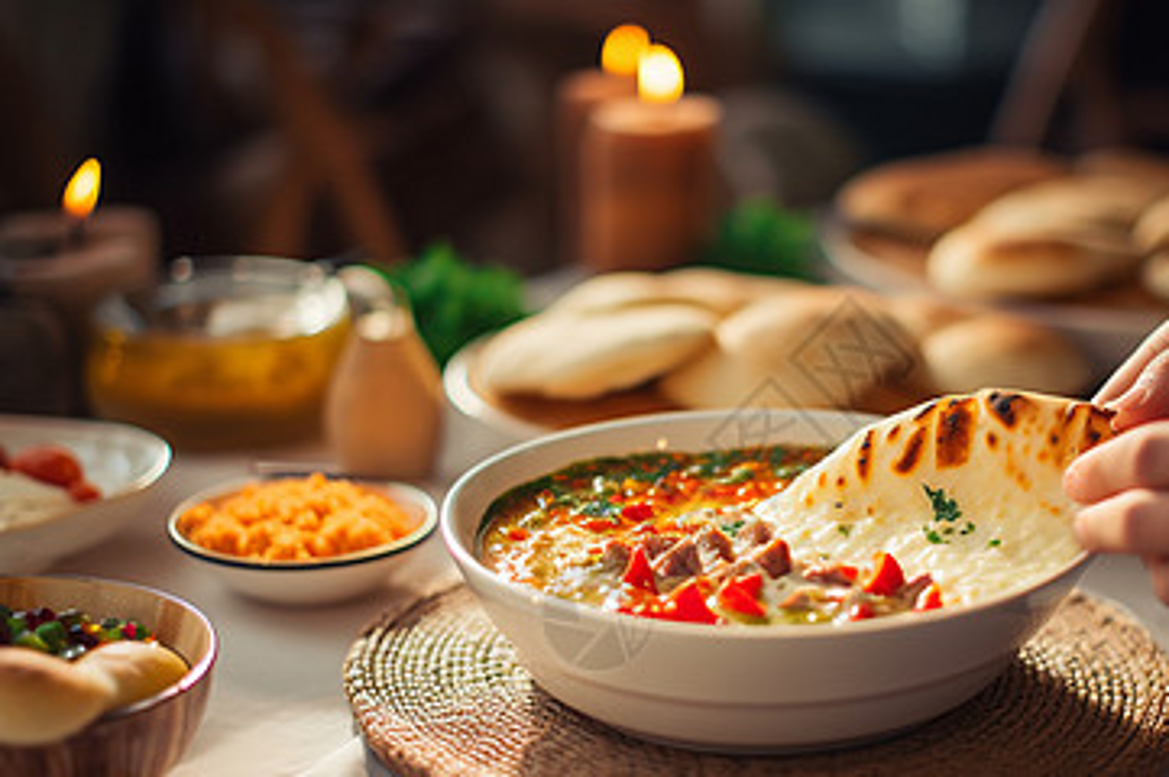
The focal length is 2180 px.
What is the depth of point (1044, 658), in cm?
90.9
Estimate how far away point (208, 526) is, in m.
0.985
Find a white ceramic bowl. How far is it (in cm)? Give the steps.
Pixel: (733, 658)
Endpoints: (448, 542), (986, 684)
Size in pixels = sqrt((986 - 448)^2 + (684 - 542)^2) = 556 px
Real size ≈ 20.2 cm
Depth = focal length * real size / size in pixels = 2180 * 20.2 / 556 = 79.2 cm
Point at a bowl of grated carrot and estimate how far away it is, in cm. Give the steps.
Pixel: (302, 535)
Endpoints: (170, 535), (432, 532)
Size in pixels = sqrt((432 - 170)^2 + (535 - 532)^2) = 262 px
Real size ≈ 11.8 cm
Depth = focal length * real size / size in pixels = 2180 * 11.8 / 262 = 98.2 cm
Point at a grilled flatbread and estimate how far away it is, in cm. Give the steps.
Pixel: (950, 493)
Endpoints: (765, 519), (1109, 435)
Size in pixels = sqrt((1109 - 765)^2 + (519 - 435)^2) = 354 px
Real size ≈ 14.0 cm
Depth = focal length * real size / size in pixels = 2180 * 14.0 / 354 = 86.2 cm
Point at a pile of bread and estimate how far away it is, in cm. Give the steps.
Pixel: (769, 348)
Endpoints: (490, 341), (1086, 360)
Size in pixels = sqrt((1086 - 490)^2 + (360 - 341)^2) = 596 px
Real size ≈ 31.3 cm
Depth = focal length * real size / size in pixels = 2180 * 31.3 / 596 = 114.5 cm
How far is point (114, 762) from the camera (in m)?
0.780
